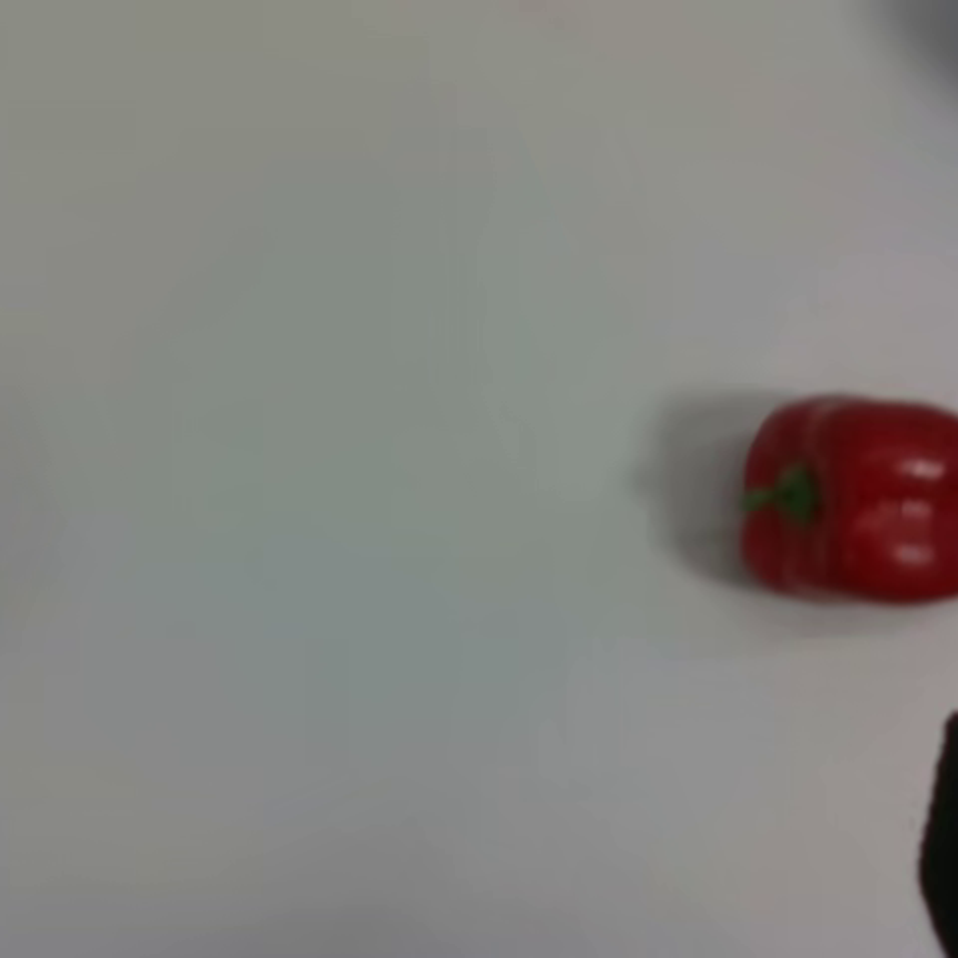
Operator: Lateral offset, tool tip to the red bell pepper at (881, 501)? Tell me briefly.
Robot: Best guess: 14.8cm right.
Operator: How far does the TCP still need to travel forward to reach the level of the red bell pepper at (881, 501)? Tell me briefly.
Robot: Around 24.6cm to go.
